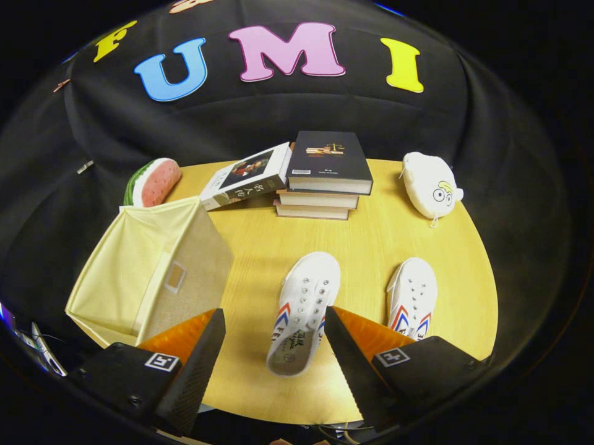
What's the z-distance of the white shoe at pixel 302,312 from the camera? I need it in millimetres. 274mm.
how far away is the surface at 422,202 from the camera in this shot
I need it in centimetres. 41.1cm.
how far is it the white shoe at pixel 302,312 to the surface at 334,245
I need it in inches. 7.2in.
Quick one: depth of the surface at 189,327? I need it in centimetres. 9.7cm.
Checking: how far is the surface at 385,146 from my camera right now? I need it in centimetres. 73.6cm.
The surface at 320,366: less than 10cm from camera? No.
